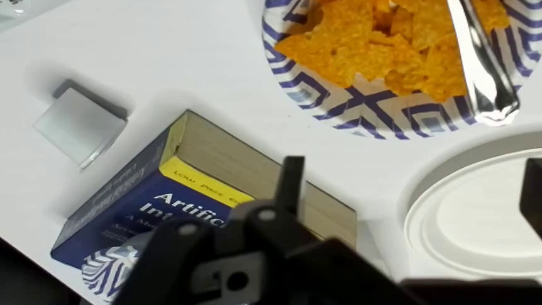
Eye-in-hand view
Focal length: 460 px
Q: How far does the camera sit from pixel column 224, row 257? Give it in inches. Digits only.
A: 4.5
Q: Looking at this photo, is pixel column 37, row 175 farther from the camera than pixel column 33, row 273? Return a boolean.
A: false
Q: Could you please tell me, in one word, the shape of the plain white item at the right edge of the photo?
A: Round
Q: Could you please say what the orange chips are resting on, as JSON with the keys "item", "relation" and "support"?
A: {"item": "orange chips", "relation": "on", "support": "blue and white patterned plate"}
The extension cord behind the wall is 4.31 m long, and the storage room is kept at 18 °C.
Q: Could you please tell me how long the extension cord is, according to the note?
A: The extension cord is 4.31 m long.
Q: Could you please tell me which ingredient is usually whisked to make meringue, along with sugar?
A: Egg whites
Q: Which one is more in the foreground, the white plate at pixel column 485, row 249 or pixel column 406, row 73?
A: pixel column 406, row 73
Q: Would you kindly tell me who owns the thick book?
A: I'm sorry, but I can't tell from the photo who owns the book.
